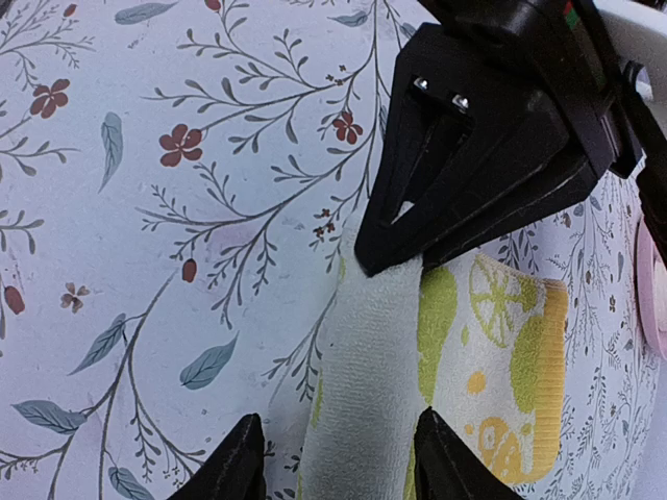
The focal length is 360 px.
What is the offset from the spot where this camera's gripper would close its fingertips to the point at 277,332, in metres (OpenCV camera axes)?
(-0.023, -0.020, 0.038)

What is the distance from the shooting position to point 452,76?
8.9 centimetres

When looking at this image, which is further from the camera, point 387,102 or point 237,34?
point 387,102

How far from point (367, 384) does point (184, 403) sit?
67 millimetres

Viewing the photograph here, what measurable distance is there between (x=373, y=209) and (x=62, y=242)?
0.114 meters

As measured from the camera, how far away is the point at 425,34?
10.1 cm

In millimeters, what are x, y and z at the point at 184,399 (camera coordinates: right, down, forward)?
(-54, 55, 113)

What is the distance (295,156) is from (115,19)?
4.26 inches

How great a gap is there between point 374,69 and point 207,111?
9.0 centimetres

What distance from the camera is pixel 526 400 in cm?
15.5

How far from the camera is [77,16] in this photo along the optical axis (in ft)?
0.352

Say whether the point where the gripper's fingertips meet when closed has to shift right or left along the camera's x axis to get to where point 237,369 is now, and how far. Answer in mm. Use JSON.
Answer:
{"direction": "left", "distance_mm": 38}

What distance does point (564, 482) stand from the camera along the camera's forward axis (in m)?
0.203

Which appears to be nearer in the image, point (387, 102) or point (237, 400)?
point (237, 400)

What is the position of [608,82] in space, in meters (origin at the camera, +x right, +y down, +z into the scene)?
(0.074, -0.045, 0.069)

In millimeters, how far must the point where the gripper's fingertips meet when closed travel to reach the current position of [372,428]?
12

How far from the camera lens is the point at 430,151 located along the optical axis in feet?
0.409

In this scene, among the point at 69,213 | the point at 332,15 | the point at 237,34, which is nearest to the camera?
the point at 69,213

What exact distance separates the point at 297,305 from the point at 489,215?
0.078 metres

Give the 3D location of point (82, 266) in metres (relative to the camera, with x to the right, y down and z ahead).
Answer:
(-0.089, 0.007, 0.104)

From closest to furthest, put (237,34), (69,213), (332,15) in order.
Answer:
(69,213) → (237,34) → (332,15)

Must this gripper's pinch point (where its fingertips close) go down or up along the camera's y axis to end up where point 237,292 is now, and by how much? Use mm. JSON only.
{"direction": "up", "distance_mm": 36}

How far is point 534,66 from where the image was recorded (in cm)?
6.0

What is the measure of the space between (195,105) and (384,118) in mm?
89

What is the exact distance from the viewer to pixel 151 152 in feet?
0.391

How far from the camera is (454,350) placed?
0.143 meters
